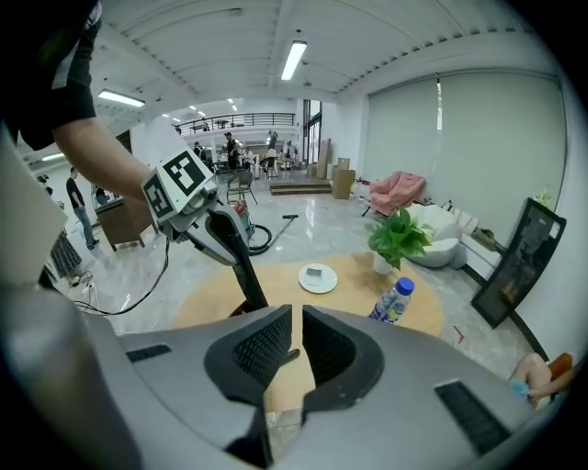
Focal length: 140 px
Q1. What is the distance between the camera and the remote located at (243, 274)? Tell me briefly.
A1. Estimated at 9.7 inches.

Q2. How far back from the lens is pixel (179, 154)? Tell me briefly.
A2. Looks like 5.3 inches.

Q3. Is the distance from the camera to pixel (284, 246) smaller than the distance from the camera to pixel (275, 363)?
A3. no

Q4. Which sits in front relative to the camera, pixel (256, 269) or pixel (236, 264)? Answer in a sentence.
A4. The closer one is pixel (236, 264).

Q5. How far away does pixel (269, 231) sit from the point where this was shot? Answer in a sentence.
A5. It's about 68.1 inches away.

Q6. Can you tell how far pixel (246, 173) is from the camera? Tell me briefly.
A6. Roughly 96.2 inches.

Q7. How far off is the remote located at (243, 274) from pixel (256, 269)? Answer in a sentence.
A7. It comes to 13.4 inches.

